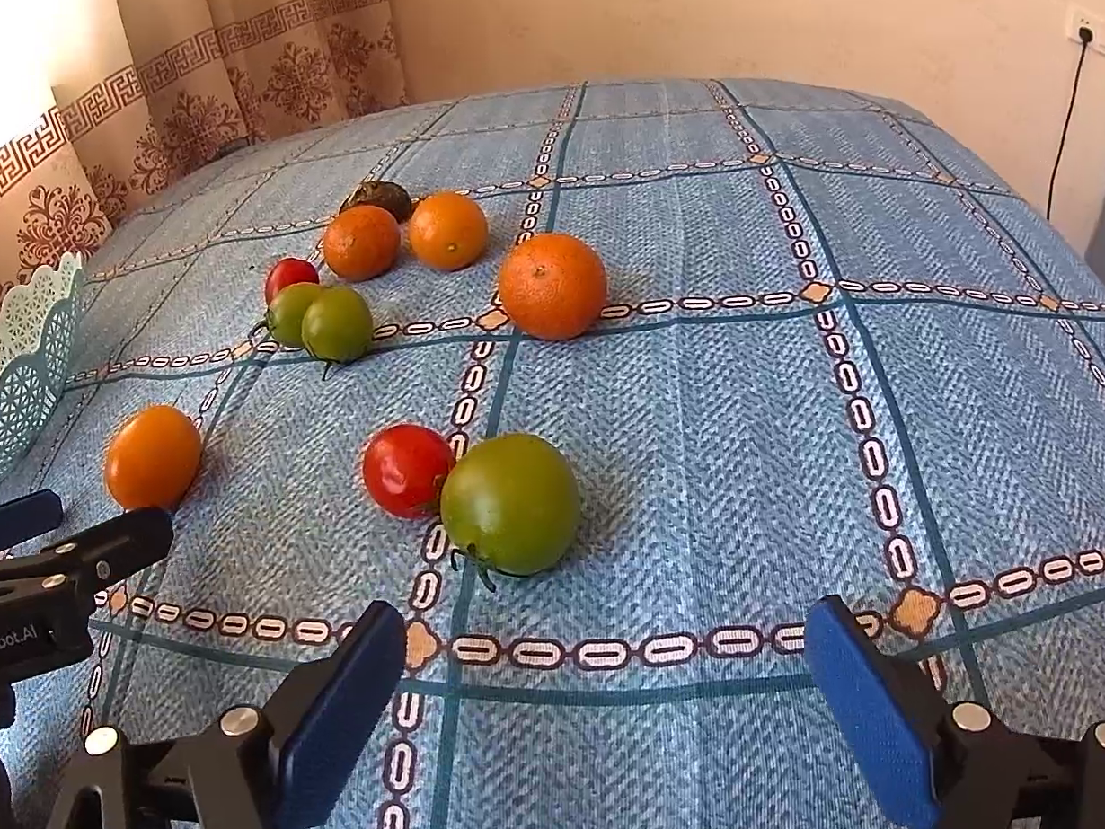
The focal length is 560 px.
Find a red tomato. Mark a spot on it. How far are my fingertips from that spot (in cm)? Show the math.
Where the fingertips would meet: at (609, 605), depth ~ 12.9 cm
Red tomato: at (408, 462), depth ~ 14.3 cm
Ahead = object depth - fingertip depth = 14.3 - 12.9 = 1.4 cm
Right of the fingertips ~ -5.4 cm
Down from the fingertips ~ -3.4 cm
Straight-line distance = sqrt(ahead**2 + right**2 + down**2) = sqrt(1.4**2 + (-5.4)**2 + (-3.4)**2) = 6.5 cm
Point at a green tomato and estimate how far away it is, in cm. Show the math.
Location: (512, 498)
Edges: (457, 463), (571, 543)
Size in the image = sqrt((571 - 457)**2 + (543 - 463)**2) = 139 px
Real size ~ 3.3 cm
Distance from the camera = focal length * real size / size in the image = 560 * 3.3 / 139 = 13.3 cm
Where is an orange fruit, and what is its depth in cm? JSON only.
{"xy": [552, 275], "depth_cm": 17.9}
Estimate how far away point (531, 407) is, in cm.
17.8
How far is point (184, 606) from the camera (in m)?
0.137
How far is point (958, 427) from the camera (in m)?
0.149
